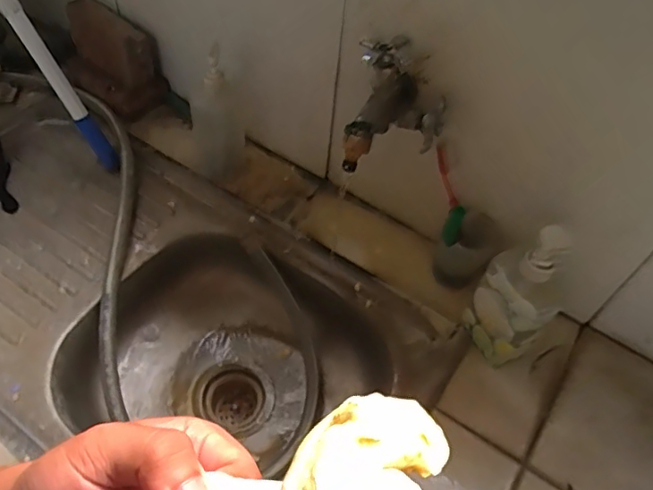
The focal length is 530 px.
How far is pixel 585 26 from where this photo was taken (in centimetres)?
52.6

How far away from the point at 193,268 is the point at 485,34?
468 millimetres

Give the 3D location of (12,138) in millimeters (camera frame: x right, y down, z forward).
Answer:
(-473, -161, 796)

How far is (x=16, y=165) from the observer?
0.770 metres

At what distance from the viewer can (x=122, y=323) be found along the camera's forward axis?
71.2 cm

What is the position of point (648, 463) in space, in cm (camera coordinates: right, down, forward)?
(34.9, 23.7, 57.3)

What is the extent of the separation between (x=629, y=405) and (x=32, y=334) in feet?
2.287

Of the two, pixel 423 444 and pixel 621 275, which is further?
pixel 621 275

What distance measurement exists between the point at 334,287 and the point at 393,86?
268mm

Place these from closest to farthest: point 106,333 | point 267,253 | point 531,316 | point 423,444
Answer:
point 423,444
point 531,316
point 106,333
point 267,253

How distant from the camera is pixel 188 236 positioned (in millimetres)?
721

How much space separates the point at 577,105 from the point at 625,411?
13.90 inches

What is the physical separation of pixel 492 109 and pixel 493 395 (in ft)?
1.059

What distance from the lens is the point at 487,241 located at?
655mm

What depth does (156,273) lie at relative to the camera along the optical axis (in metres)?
0.713

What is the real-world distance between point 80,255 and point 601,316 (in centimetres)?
66.2

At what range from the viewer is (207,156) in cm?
77.8

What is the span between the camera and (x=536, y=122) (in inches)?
23.18

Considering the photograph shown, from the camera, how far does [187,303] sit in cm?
74.4

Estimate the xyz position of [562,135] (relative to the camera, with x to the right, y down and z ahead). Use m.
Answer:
(0.263, -0.122, 0.592)

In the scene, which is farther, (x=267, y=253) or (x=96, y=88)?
(x=96, y=88)

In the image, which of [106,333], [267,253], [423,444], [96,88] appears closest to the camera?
[423,444]

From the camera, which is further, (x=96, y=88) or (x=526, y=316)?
(x=96, y=88)
